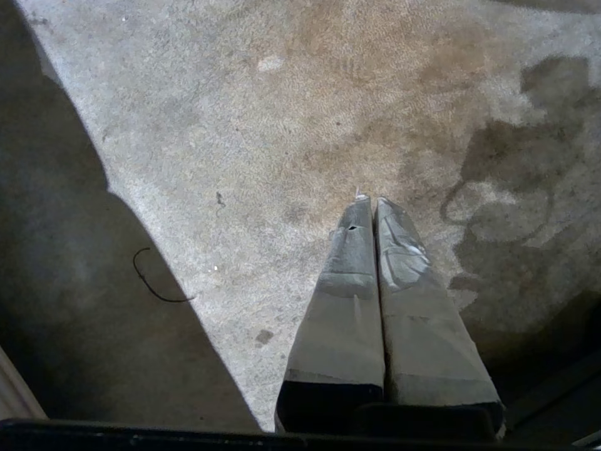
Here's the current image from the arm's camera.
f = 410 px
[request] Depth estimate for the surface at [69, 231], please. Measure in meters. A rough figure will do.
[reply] It's roughly 0.55 meters from the lens.
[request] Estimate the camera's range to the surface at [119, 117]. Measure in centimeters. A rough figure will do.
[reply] About 51 centimeters from the camera.
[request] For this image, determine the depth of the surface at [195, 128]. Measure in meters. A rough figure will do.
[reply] Roughly 0.50 meters from the viewpoint.
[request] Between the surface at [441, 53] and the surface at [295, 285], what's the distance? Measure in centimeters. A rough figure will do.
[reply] My estimate is 33 centimeters.
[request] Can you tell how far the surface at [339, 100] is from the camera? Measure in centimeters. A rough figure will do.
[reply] Somewhere near 47 centimeters.
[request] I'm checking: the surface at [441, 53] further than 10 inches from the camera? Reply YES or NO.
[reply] YES
